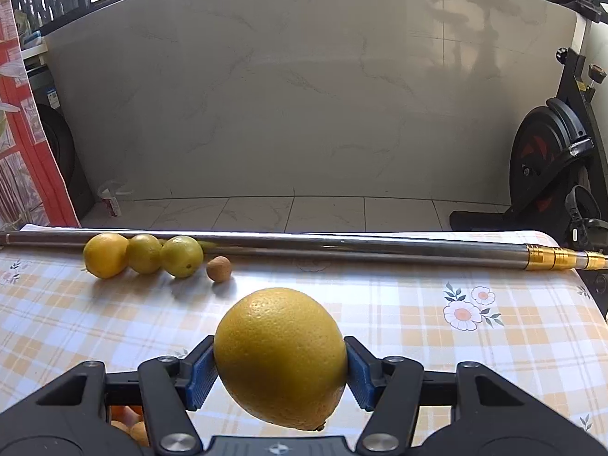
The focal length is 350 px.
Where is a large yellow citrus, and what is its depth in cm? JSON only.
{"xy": [281, 358], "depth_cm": 10.6}
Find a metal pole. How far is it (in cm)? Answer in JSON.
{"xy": [327, 245], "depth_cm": 37.1}
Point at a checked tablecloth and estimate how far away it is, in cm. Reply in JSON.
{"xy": [419, 318], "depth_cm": 29.9}
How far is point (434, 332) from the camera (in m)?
0.283
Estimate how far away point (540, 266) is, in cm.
31.2
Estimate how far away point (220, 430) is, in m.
0.238
